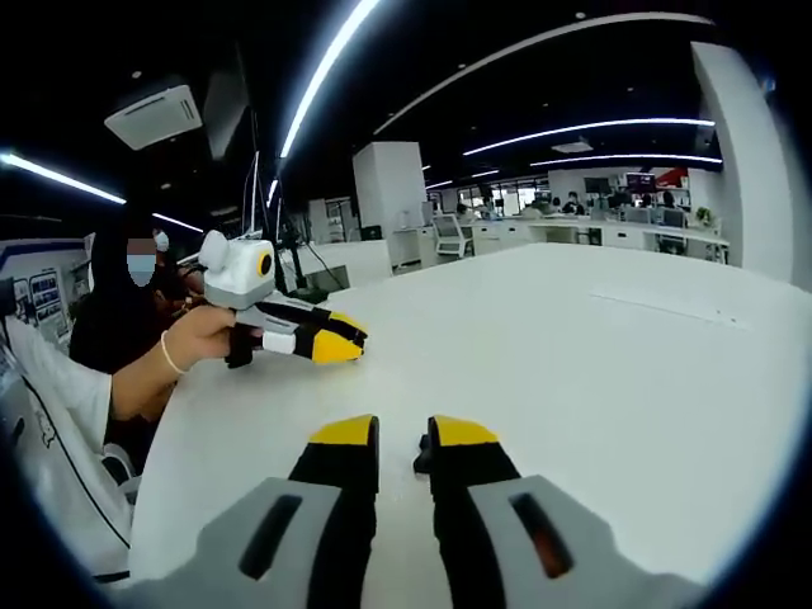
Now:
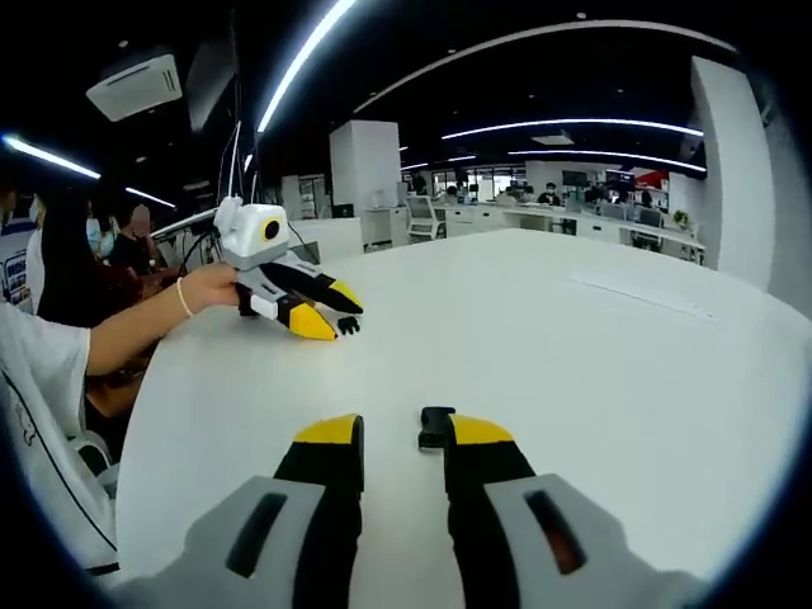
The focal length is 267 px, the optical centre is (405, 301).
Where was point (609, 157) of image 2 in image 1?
[628, 160]
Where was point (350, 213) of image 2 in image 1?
[378, 235]
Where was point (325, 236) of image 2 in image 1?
[353, 259]
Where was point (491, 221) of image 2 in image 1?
[517, 235]
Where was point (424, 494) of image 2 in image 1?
[411, 515]
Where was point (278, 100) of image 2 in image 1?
[297, 126]
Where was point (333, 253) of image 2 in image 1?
[362, 276]
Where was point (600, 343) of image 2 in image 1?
[615, 360]
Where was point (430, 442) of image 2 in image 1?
[425, 467]
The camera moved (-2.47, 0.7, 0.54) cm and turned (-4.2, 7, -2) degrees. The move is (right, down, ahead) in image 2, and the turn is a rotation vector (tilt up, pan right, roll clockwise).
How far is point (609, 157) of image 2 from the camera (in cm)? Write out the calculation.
Same point in image 1: (628, 160)
Lens distortion: too large to triangulate
Depth by eye ≈ 371.0 cm
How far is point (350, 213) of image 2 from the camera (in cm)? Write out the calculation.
Same point in image 1: (378, 235)
Lens distortion: small
With the camera's turn undone = (378, 235) rotated by (4.2, -7, 2) degrees = (346, 211)
Shift in x = 346 − 350 = -4 px, too small to triangulate
Depth by eye ≈ 454.8 cm
